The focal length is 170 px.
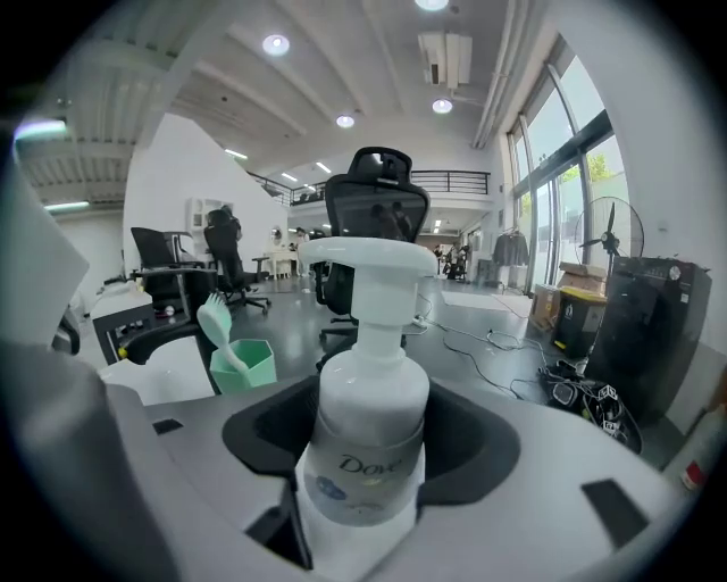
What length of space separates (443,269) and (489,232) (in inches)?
79.50

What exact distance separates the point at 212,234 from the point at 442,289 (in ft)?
13.412

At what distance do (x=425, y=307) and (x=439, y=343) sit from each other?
1022 millimetres

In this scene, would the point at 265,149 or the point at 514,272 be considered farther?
the point at 265,149

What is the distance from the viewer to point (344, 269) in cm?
89.3

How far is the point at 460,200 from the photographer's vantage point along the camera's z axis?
16.003 ft

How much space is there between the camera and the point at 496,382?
2.860 feet

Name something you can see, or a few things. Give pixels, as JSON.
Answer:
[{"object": "single round white plastic bottle", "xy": [366, 433]}]

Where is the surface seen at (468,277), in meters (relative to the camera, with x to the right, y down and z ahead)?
(3.472, -0.550, 5.483)

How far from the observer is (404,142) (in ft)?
15.391

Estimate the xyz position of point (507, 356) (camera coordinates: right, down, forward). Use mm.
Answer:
(1125, 508, 1131)

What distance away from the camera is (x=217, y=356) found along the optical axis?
143 mm

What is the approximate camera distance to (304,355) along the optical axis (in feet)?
3.829

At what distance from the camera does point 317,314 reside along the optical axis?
2.021 metres

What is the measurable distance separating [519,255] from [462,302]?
224.3 centimetres

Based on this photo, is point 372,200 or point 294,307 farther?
point 294,307

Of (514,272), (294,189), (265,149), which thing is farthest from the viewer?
(294,189)

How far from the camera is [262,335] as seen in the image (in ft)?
4.603
